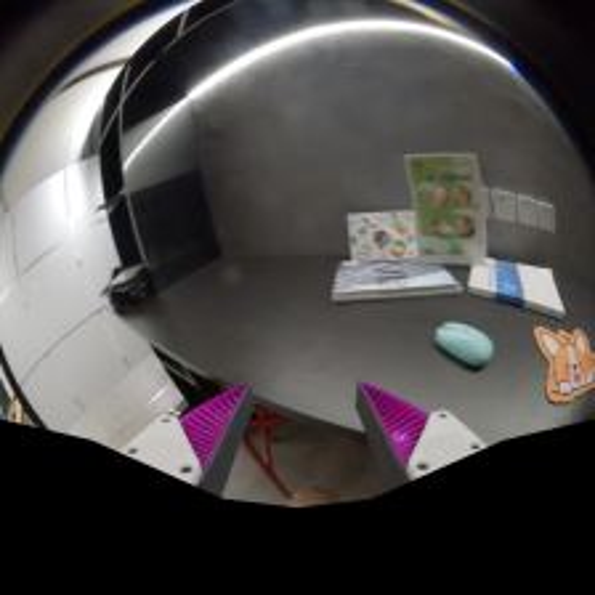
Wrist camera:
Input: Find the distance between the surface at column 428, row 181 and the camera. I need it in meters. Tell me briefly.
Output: Maybe 0.489m.
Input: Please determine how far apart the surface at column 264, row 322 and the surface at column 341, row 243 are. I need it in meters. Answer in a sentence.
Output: The distance is about 0.443m.
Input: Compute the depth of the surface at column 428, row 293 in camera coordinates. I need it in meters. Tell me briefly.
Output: Roughly 0.453m from the viewpoint.
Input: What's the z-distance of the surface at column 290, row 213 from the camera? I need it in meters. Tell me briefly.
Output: About 0.831m.
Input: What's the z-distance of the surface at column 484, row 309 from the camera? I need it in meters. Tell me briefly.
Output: Looks like 0.362m.
